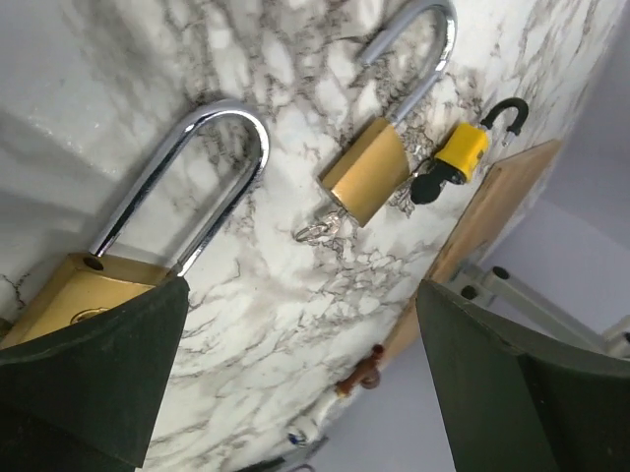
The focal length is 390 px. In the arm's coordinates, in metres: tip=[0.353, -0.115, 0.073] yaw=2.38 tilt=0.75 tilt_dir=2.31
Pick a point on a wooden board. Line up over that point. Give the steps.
Wooden board: at (510, 179)
Where the gripper would land: (219, 210)
Gap right in the picture ≈ 0.376 m
Gap up in the picture ≈ -0.215 m (measured in the arm's xy plane; from this camera angle, the point appears above the landing spot)
Picture right, in the arm's axes = (cos(yaw), sin(yaw)) = (cos(2.38), sin(2.38)) = (-0.724, 0.690)
Picture up, in the arm's axes = (-sin(yaw), cos(yaw)) = (-0.690, -0.724)
Move = gap right × picture right + gap up × picture up = 0.376 × (-0.724, 0.690) + (-0.215) × (-0.690, -0.724) = (-0.124, 0.415) m
New position = tip + move = (0.353, -0.115) + (-0.124, 0.415) = (0.229, 0.300) m
Distance to move = √((-0.124)² + 0.415²) = 0.433 m
Lined up already (within 0.02 m)? 0.433 ≥ 0.02, so no
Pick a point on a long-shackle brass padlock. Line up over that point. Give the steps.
Long-shackle brass padlock: at (93, 282)
Where the gripper would land: (219, 210)
Gap right in the picture ≈ -0.058 m
Gap up in the picture ≈ 0.011 m (measured in the arm's xy plane; from this camera angle, the point appears below the landing spot)
Picture right, in the arm's axes = (cos(yaw), sin(yaw)) = (cos(2.38), sin(2.38)) = (-0.724, 0.690)
Picture up, in the arm's axes = (-sin(yaw), cos(yaw)) = (-0.690, -0.724)
Move = gap right × picture right + gap up × picture up = -0.058 × (-0.724, 0.690) + 0.011 × (-0.690, -0.724) = (0.034, -0.048) m
New position = tip + move = (0.353, -0.115) + (0.034, -0.048) = (0.387, -0.163) m
Distance to move = √(0.034² + (-0.048)²) = 0.059 m
Lined up already (within 0.02 m)? 0.059 ≥ 0.02, so no
